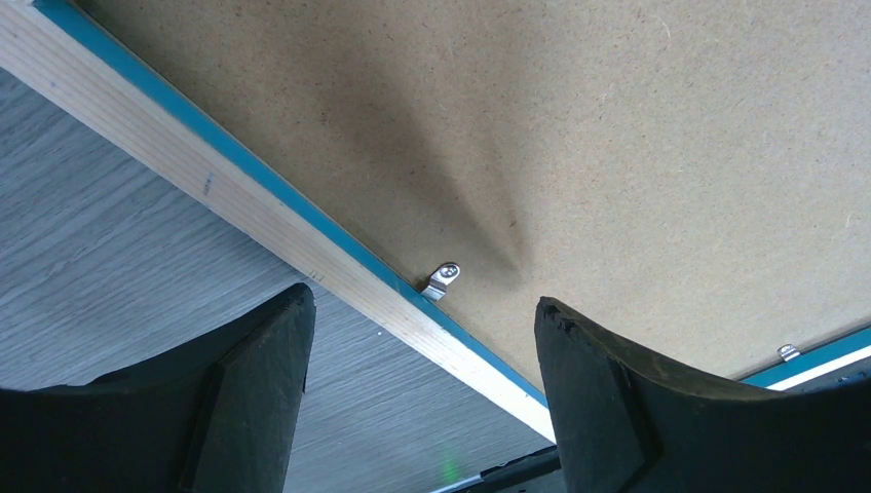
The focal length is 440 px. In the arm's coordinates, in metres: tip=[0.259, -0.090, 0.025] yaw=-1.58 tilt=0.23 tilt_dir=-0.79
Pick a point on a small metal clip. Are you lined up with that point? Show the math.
Small metal clip: at (442, 278)
Spot straight below the gripper: (420, 273)
Gap right in the picture ≈ 0.008 m
Gap up in the picture ≈ -0.003 m
Picture right, in the arm's axes = (cos(yaw), sin(yaw)) = (cos(-1.58), sin(-1.58)) = (-0.009, -1.000)
Picture up, in the arm's axes = (-sin(yaw), cos(yaw)) = (1.000, -0.009)
Move = gap right · picture right + gap up · picture up = 0.008 · (-0.009, -1.000) + (-0.003) · (1.000, -0.009) = (-0.003, -0.008) m
New position = tip + move = (0.259, -0.090) + (-0.003, -0.008) = (0.256, -0.098) m
Distance to move = √((-0.003)² + (-0.008)²) = 0.009 m
Lined up (within 0.02 m)? 0.009 < 0.02, so yes
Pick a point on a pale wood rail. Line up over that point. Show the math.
Pale wood rail: at (257, 205)
Spot straight below the gripper: (420, 273)
Gap right in the picture ≈ -0.044 m
Gap up in the picture ≈ 0.044 m
Picture right, in the arm's axes = (cos(yaw), sin(yaw)) = (cos(-1.58), sin(-1.58)) = (-0.009, -1.000)
Picture up, in the arm's axes = (-sin(yaw), cos(yaw)) = (1.000, -0.009)
Move = gap right · picture right + gap up · picture up = -0.044 · (-0.009, -1.000) + 0.044 · (1.000, -0.009) = (0.044, 0.044) m
New position = tip + move = (0.259, -0.090) + (0.044, 0.044) = (0.303, -0.046) m
Distance to move = √(0.044² + 0.044²) = 0.062 m
Lined up before moving (within 0.02 m)? 0.062 ≥ 0.02, so no
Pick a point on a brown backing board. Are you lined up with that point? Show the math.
Brown backing board: at (616, 154)
Spot straight below the gripper: (420, 273)
Gap right in the picture ≈ 0.061 m
Gap up in the picture ≈ 0.046 m
Picture right, in the arm's axes = (cos(yaw), sin(yaw)) = (cos(-1.58), sin(-1.58)) = (-0.009, -1.000)
Picture up, in the arm's axes = (-sin(yaw), cos(yaw)) = (1.000, -0.009)
Move = gap right · picture right + gap up · picture up = 0.061 · (-0.009, -1.000) + 0.046 · (1.000, -0.009) = (0.045, -0.061) m
New position = tip + move = (0.259, -0.090) + (0.045, -0.061) = (0.304, -0.151) m
Distance to move = √(0.045² + (-0.061)²) = 0.076 m
Lined up (within 0.02 m)? 0.076 ≥ 0.02, so no
